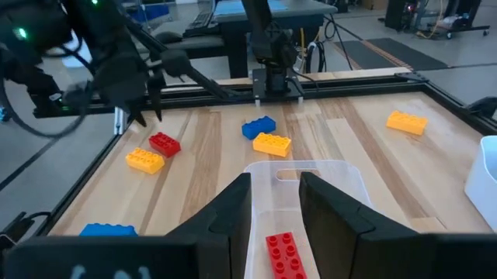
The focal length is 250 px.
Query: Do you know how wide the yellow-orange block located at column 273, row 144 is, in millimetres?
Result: 35 millimetres
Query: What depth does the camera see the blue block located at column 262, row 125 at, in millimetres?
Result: 516 millimetres
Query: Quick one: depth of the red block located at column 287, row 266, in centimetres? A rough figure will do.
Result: 27 centimetres
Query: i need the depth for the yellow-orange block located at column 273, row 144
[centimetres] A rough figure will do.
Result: 46 centimetres
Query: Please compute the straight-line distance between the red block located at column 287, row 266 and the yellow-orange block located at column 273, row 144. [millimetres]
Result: 231 millimetres
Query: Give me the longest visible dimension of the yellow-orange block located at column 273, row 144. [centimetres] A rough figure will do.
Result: 7 centimetres
